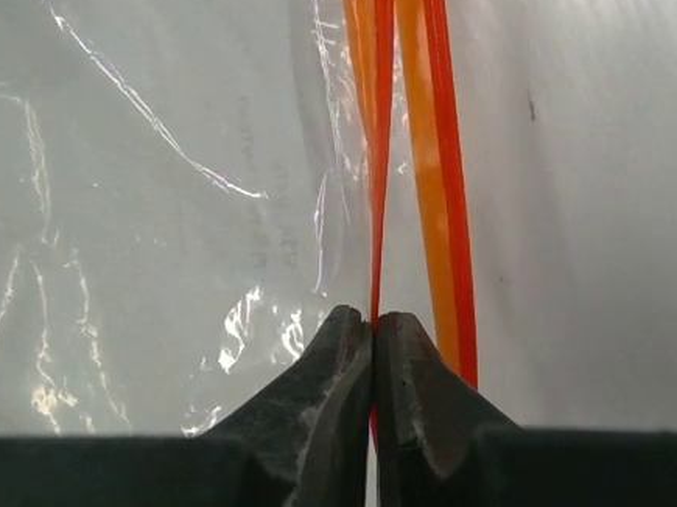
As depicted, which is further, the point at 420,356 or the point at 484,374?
the point at 484,374

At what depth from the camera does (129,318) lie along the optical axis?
0.813 ft

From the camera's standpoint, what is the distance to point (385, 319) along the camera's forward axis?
0.132 meters

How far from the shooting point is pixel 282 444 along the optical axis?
74mm

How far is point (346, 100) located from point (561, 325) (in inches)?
3.62

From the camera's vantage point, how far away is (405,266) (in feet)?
0.668

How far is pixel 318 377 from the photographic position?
0.099 metres

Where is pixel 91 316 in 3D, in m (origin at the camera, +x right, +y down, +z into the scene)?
(-0.090, 0.023, 0.254)

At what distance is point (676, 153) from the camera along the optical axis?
6.77 inches

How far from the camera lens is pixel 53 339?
0.860ft

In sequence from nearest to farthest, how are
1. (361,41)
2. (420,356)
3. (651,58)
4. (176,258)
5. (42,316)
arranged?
(420,356)
(651,58)
(361,41)
(176,258)
(42,316)

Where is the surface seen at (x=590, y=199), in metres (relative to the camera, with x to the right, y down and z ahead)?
(0.071, -0.015, 0.183)

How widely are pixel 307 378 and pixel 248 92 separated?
12.9 cm

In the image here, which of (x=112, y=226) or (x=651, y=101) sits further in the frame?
(x=112, y=226)

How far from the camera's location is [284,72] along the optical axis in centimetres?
20.1

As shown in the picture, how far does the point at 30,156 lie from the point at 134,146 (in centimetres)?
4.3

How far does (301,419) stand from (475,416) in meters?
0.022

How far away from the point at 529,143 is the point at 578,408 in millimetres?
82

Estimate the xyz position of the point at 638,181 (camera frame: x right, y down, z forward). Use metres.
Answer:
(0.082, -0.020, 0.177)

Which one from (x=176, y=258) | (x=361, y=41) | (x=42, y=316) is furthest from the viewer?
(x=42, y=316)

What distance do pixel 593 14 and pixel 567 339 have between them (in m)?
0.092

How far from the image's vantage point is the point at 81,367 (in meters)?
0.262

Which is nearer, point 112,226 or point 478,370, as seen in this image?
point 478,370
